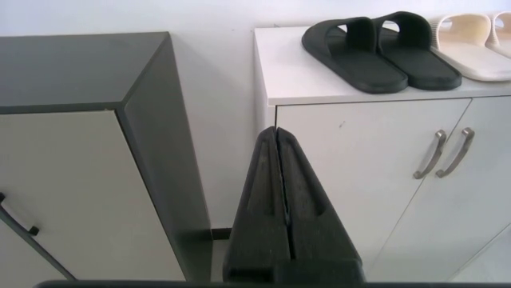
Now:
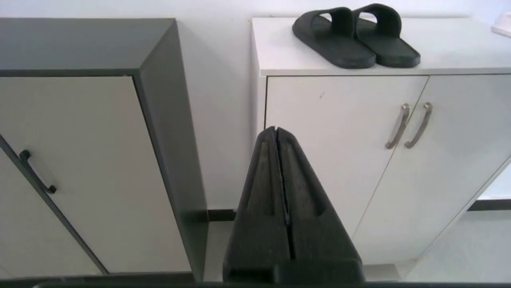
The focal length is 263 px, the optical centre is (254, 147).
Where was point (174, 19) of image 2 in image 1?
[167, 33]
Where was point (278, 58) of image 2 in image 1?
[288, 81]
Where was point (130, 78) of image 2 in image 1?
[112, 112]
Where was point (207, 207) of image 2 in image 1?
[211, 226]
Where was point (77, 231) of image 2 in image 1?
[67, 270]
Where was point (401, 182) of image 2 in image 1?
[429, 211]
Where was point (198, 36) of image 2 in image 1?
[196, 50]
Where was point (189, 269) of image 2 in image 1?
out of view
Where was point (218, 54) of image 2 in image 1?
[218, 68]
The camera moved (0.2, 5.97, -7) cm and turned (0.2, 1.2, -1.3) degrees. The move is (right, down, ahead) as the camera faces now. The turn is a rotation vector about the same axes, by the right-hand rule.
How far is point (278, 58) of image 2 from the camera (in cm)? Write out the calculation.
In image 1: (288, 81)
Lens distortion: small
Corrected for the turn = (288, 81) rotated by (-0.2, -1.2, 1.3) degrees = (284, 83)
Parallax in y = 83 − 58 = 25 px
Pixels from centre = 83 − 147 = -64 px
Depth = (focal length × move down − pixels from centre × move ahead) ÷ parallax = (263 × 5.97 − (-64) × (-7)) ÷ 25 = (1570.11 − 448) ÷ 25 = 1122.11 ÷ 25 = 44.9 cm
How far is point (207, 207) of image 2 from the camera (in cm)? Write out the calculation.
In image 1: (211, 226)
Lens distortion: small
Corrected for the turn = (211, 226) rotated by (-0.2, -1.2, 1.3) degrees = (203, 226)
Parallax in y = 226 − 207 = 19 px
Pixels from centre = 226 − 147 = 79 px
Depth = (focal length × move down − pixels from centre × move ahead) ÷ parallax = (263 × 5.97 − 79 × (-7)) ÷ 19 = (1570.11 − (-553)) ÷ 19 = 2123.11 ÷ 19 = 111.7 cm
